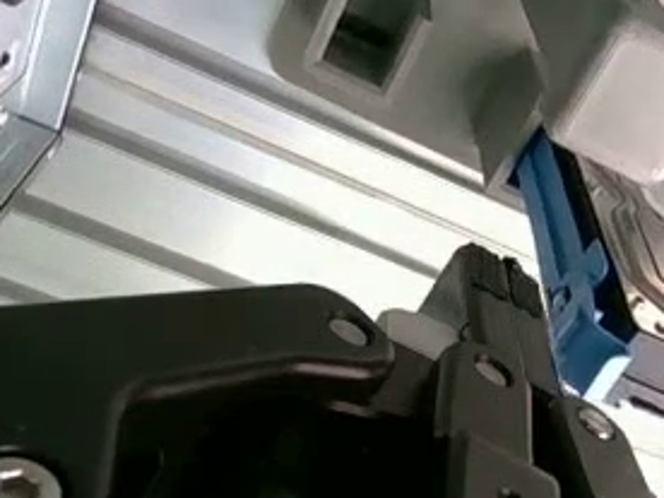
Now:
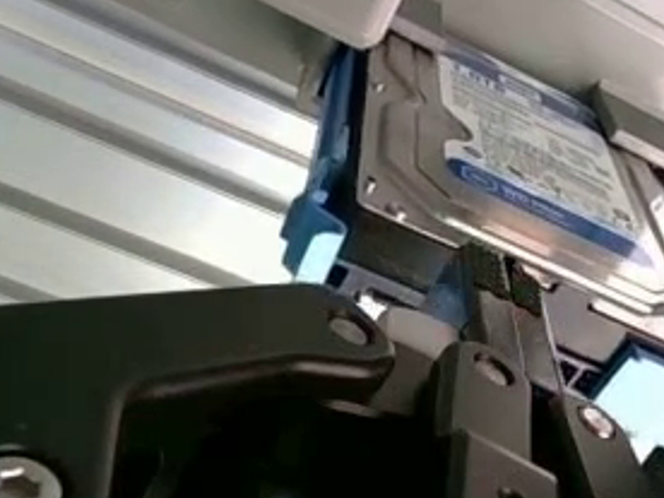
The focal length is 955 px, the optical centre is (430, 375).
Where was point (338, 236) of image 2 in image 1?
[626, 359]
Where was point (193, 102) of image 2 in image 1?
[363, 178]
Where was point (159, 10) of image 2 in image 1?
[343, 96]
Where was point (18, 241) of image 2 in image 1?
hidden
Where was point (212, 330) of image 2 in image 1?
on the gripper
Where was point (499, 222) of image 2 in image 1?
out of view
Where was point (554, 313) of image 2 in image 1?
out of view
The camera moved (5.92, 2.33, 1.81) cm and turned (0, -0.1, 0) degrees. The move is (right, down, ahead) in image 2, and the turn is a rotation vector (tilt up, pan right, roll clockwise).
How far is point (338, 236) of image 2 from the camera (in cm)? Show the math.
In image 1: (626, 359)
Lens distortion: small
With the camera's turn undone = (626, 359) rotated by (0, 0.1, 0) degrees = (628, 359)
Shift in x = 628 - 338 = 290 px
Pixels from centre = 628 - 430 = 198 px
Depth = (focal length * move right - pixels from centre * move ahead) / shift = (955 * 5.92 - 198 * 1.81) / 290 = (5653.6 - 358.38) / 290 = 5295.22 / 290 = 18.3 cm
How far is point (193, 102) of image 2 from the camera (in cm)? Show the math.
In image 1: (363, 178)
Lens distortion: small
With the camera's turn undone = (363, 178) rotated by (0, 0.1, 0) degrees = (365, 178)
Shift in x = 365 - 193 = 172 px
Pixels from centre = 365 - 430 = -65 px
Depth = (focal length * move right - pixels from centre * move ahead) / shift = (955 * 5.92 - (-65) * 1.81) / 172 = (5653.6 - (-117.65)) / 172 = 5771.25 / 172 = 33.6 cm
